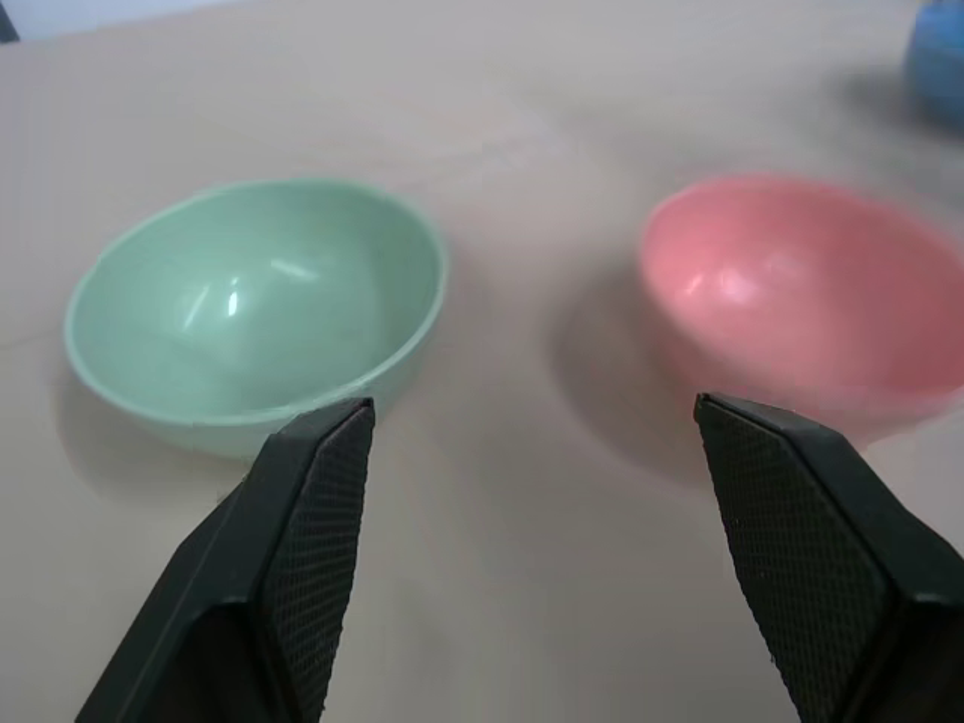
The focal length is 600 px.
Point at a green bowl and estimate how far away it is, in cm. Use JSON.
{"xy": [256, 309], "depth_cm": 27.1}
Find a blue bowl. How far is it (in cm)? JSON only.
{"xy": [940, 53], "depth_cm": 39.3}
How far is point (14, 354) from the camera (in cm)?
27.0
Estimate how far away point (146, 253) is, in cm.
24.8
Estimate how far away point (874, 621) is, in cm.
5.9
